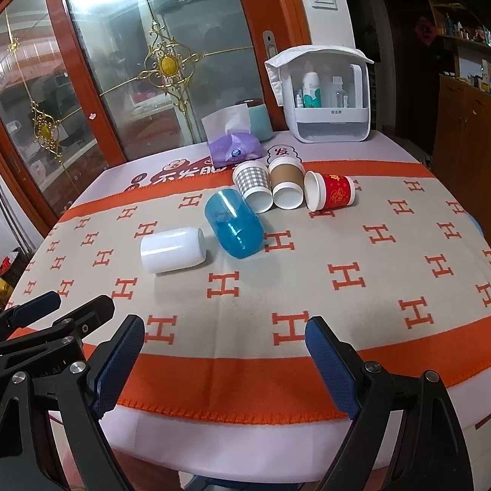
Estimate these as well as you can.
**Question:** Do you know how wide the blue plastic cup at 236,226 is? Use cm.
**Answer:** roughly 6.8cm

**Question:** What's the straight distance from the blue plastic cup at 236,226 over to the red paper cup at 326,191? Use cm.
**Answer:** Just about 16.5cm.

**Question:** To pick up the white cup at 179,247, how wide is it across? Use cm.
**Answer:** Something like 6.0cm.

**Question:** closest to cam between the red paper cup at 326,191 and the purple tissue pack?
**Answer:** I'd say the red paper cup.

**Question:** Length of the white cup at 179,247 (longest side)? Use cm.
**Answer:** 10.0cm or so.

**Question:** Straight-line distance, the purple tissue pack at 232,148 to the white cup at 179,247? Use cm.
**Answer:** Best guess: 36.5cm.

